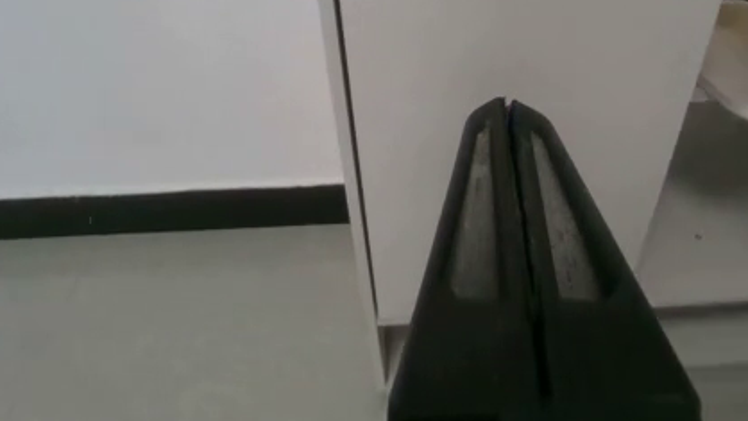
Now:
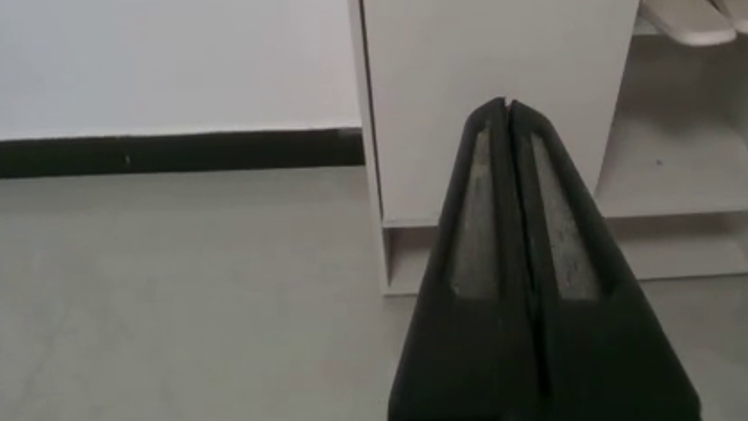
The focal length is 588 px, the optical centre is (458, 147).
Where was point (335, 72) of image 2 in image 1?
[323, 125]
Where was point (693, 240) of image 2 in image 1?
[735, 320]
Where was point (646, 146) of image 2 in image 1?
[683, 214]
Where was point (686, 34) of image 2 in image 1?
[747, 108]
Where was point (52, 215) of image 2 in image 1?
[2, 287]
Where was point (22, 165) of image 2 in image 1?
out of view
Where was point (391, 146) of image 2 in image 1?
[383, 244]
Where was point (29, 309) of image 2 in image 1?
out of view
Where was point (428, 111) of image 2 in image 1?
[429, 206]
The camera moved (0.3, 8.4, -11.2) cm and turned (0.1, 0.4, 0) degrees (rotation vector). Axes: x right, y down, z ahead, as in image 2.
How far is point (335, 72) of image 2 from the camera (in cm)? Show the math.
Same point in image 1: (323, 125)
Lens distortion: small
Without the rotation = (323, 125) rotated by (-0.1, -0.4, 0) degrees = (319, 126)
Shift in y = 126 - 72 = 54 px
Pixels from centre = 126 - 147 = -21 px
Depth = (focal length · move down - pixels from centre · move ahead) / shift = (588 · 8.4 - (-21) · (-11.2)) / 54 = (4939.2 - 235.2) / 54 = 4704 / 54 = 87.1 cm
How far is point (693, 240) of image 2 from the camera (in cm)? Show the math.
Same point in image 1: (735, 320)
Lens distortion: small
Without the rotation = (735, 320) rotated by (-0.1, -0.4, 0) degrees = (730, 321)
Shift in y = 321 - 240 = 81 px
Pixels from centre = 321 - 147 = 174 px
Depth = (focal length · move down - pixels from centre · move ahead) / shift = (588 · 8.4 - 174 · (-11.2)) / 81 = (4939.2 - (-1948.8)) / 81 = 6888 / 81 = 85.0 cm
